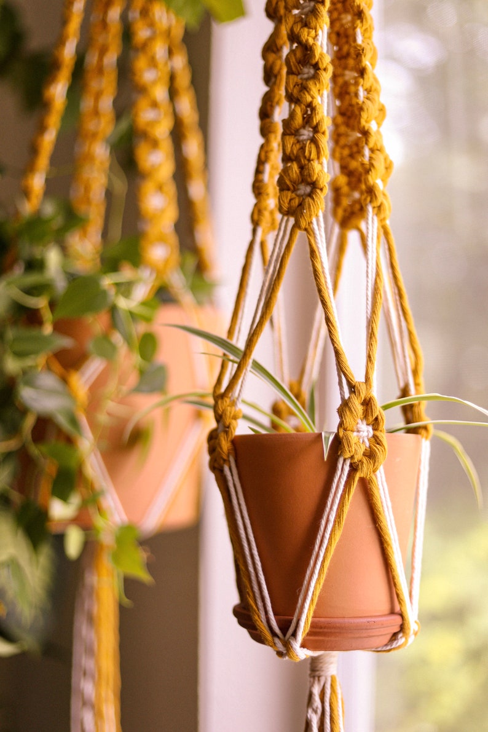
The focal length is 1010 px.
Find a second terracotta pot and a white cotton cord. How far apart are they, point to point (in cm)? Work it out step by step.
Second terracotta pot: at (295, 527), depth ≈ 63.7 cm
White cotton cord: at (257, 566), depth ≈ 65.3 cm
Gap in the image plane ≈ 3.6 cm
Depth gap = 65.3 - 63.7 = 1.6 cm
Distance = √(gap in the image plane² + depth gap²) = √(3.6² + 1.6²) = 3.9 cm
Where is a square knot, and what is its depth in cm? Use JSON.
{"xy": [362, 430], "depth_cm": 62.0}
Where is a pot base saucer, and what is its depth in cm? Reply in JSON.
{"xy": [332, 630], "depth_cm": 63.0}
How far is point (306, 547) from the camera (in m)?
0.634
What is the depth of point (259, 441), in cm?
64.4
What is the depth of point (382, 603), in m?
0.643
